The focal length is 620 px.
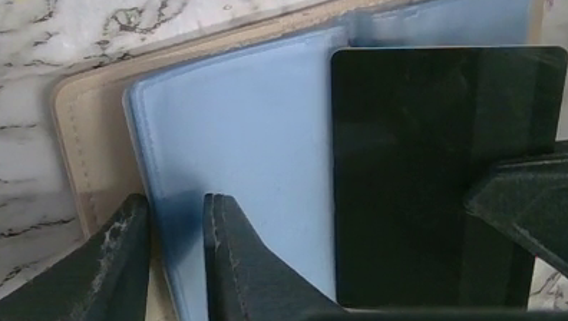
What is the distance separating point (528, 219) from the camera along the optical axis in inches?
6.49

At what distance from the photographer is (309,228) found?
0.589 feet

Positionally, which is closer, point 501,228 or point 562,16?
point 501,228

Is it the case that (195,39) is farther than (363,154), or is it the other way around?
(363,154)

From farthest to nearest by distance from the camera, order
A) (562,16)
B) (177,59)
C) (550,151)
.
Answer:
(562,16) → (550,151) → (177,59)

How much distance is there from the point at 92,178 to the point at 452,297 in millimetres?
108

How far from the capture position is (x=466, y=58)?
15.7 centimetres

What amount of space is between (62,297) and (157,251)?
7.6 centimetres

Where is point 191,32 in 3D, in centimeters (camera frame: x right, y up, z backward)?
(-2.2, 3.1, -14.5)

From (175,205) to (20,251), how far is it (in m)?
0.038

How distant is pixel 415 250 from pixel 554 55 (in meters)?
0.063

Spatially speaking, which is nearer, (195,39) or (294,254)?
(195,39)

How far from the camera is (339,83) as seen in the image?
16.4cm

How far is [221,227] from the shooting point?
0.386 ft

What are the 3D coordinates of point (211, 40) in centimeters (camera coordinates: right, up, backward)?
(-1.8, 2.9, -14.8)

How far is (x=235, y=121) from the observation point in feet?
0.507

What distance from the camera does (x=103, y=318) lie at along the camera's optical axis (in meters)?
0.081

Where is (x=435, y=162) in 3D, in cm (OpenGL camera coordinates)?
(3.9, 0.0, -17.0)

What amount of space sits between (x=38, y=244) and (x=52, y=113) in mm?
33

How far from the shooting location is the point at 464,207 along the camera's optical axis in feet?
0.562

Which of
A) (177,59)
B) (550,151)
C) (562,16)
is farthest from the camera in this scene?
(562,16)

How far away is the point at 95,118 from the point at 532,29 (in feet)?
0.493

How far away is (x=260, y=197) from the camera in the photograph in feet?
0.546
